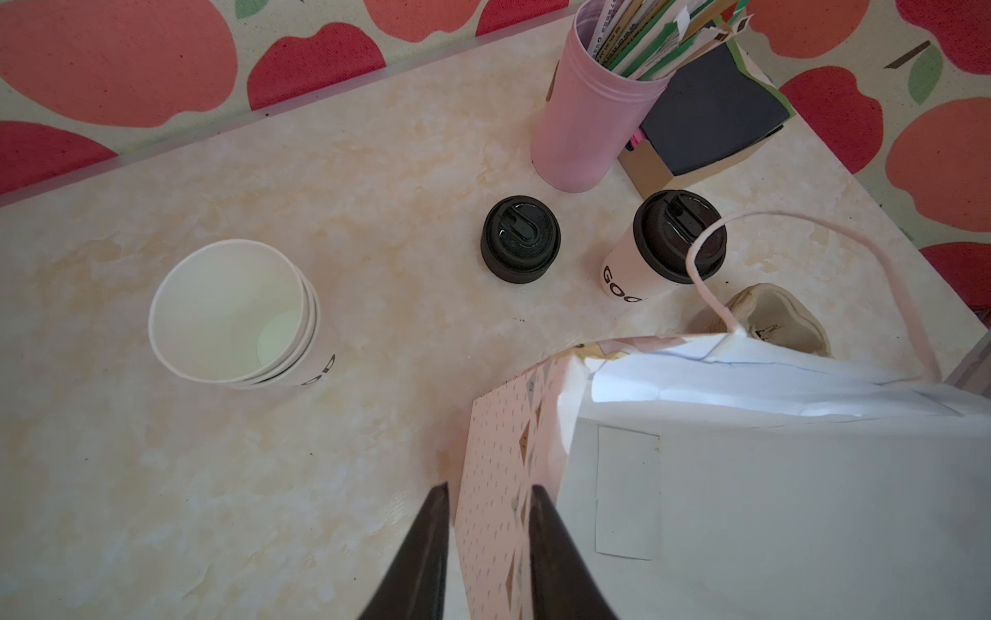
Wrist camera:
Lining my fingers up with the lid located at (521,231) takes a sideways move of 4 centimetres right.
